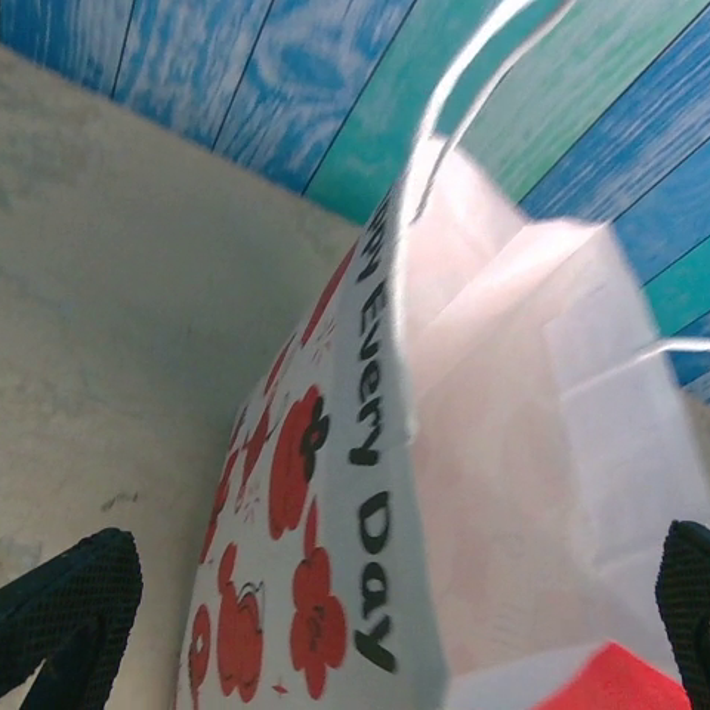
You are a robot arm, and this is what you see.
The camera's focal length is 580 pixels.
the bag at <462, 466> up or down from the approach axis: down
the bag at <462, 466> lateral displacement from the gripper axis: right by 3 cm
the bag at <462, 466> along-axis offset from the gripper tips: 18 cm
